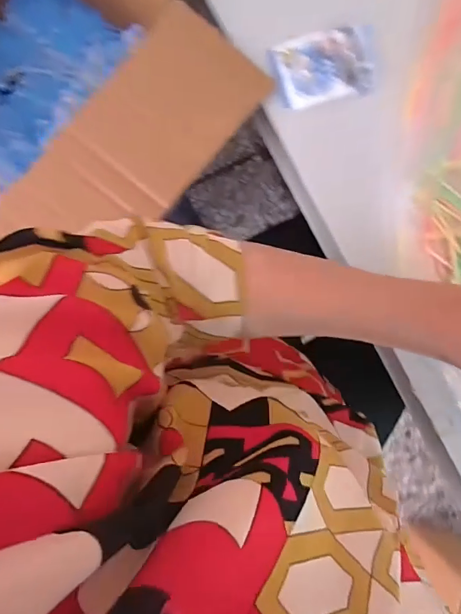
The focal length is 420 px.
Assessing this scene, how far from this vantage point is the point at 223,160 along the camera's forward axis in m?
1.076

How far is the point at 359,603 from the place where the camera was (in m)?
0.187

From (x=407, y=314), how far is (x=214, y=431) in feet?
0.391

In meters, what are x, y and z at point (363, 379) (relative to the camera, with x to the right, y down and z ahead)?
(0.207, 0.112, 0.643)

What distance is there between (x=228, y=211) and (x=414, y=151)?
69.7 cm

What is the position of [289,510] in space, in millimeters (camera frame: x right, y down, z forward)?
(24, 85, 172)

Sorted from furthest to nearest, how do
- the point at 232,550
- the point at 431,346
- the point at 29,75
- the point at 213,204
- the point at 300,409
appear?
the point at 213,204 → the point at 29,75 → the point at 300,409 → the point at 431,346 → the point at 232,550

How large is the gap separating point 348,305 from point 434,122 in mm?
280

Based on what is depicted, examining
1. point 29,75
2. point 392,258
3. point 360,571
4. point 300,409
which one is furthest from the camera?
point 29,75

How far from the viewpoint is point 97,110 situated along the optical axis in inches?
15.15

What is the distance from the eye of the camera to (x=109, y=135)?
0.386 m

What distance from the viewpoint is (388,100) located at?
0.404 metres

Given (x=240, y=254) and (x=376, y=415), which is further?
(x=376, y=415)

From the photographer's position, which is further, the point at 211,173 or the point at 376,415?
the point at 211,173

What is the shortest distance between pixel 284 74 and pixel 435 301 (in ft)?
0.993

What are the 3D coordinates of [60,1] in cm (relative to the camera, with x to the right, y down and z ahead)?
(-23.1, -41.3, 56.2)

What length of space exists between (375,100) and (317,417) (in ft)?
1.012

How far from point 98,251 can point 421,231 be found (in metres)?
0.318

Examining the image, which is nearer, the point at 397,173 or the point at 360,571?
the point at 360,571

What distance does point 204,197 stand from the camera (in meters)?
1.072

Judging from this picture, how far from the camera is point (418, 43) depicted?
1.374 ft

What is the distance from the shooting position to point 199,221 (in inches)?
41.18

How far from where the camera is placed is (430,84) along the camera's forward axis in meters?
0.411
